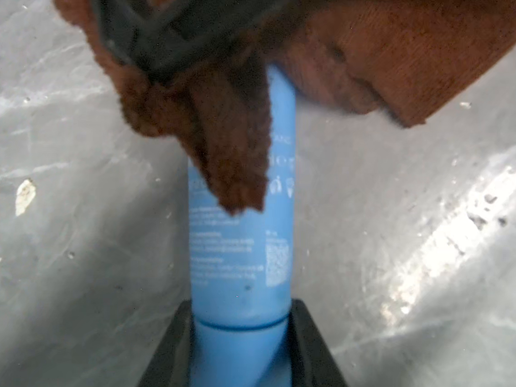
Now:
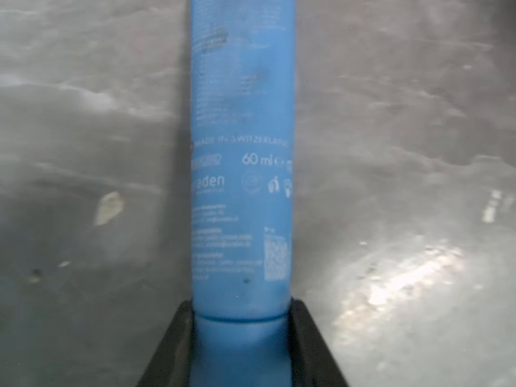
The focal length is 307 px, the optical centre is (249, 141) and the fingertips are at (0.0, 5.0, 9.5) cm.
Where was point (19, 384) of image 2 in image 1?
out of view
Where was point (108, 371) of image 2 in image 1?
[57, 345]
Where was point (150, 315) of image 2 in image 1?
[80, 279]
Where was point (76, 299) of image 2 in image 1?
[14, 289]
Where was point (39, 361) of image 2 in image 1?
out of view
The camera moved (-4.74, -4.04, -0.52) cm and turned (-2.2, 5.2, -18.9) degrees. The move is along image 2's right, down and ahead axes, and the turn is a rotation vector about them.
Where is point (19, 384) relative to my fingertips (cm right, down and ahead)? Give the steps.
Match in image 1: out of view, so can't triangulate
Estimated depth ≈ 11.1 cm
Right of the camera ≈ -8.4 cm
Down from the camera ≈ 8.3 cm
Offset = (right, down, depth) - fingertips = (-8.4, 8.3, 11.1) - (0.0, 5.0, 9.5) = (-8.4, 3.3, 1.6) cm
Between the fingers? no
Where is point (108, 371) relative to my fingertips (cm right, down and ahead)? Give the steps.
Match in image 1: (57, 345)
Lens distortion: small
With the camera's turn undone = (57, 345) rotated by (2.2, -5.2, 18.9) degrees = (-38, 262)
Disparity in x = -38 - 108 = -146 px
Pixels from centre = -38 - 249 = -287 px
Depth = (focal length × move right - pixels from centre × move ahead) / disparity = (307 × (-4.74) - (-287) × (-0.52)) / (-146) = (-1455.18 - 149.24) / (-146) = -1604.42 / (-146) = 11.0 cm
Right of the camera ≈ -5.1 cm
Down from the camera ≈ 7.7 cm
Offset = (right, down, depth) - fingertips = (-5.1, 7.7, 11.0) - (0.0, 5.0, 9.5) = (-5.1, 2.7, 1.5) cm
Between the fingers? no
